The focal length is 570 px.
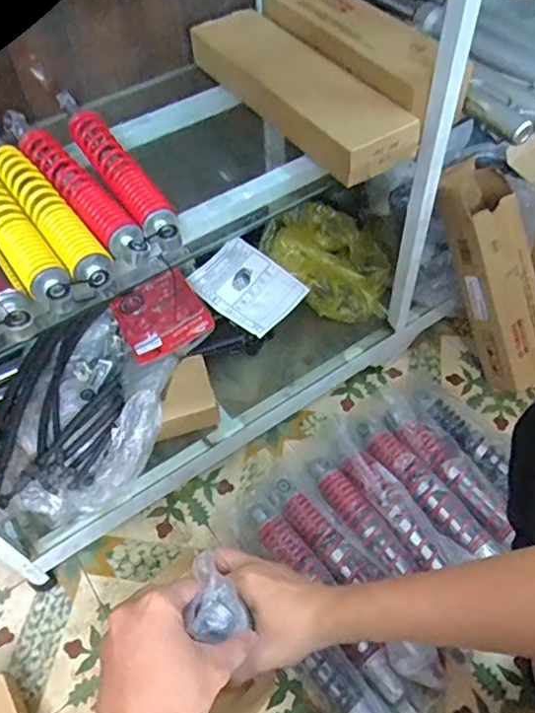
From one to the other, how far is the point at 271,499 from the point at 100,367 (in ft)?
1.141

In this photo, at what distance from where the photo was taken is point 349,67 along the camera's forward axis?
2.463 feet

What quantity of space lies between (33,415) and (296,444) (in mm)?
441

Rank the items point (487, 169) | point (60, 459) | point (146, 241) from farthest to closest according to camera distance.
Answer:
point (487, 169) > point (60, 459) > point (146, 241)

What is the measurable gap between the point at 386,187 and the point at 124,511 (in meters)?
0.680

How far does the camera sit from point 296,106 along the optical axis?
28.06 inches

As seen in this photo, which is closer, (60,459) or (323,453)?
(60,459)

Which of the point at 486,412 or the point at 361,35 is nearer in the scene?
the point at 361,35

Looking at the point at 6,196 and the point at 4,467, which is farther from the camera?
the point at 4,467

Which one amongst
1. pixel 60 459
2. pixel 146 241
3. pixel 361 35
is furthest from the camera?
pixel 60 459

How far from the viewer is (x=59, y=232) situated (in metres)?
0.628

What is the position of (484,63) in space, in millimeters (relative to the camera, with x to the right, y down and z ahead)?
(305, -412, 806)

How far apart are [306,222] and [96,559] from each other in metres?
0.677

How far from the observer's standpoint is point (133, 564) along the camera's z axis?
91.8 centimetres

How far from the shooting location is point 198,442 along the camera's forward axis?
3.037 ft

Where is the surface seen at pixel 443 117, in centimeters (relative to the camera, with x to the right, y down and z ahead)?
(22.2, -30.0, 72.1)

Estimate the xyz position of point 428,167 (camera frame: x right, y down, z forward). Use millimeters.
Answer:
(215, -254, 768)

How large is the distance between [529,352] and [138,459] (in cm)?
69.2

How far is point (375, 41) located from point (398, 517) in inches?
26.68

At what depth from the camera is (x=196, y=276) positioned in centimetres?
105.8

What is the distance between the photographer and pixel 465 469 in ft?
3.060

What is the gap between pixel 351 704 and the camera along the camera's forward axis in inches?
29.62

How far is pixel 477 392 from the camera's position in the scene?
1.074 meters
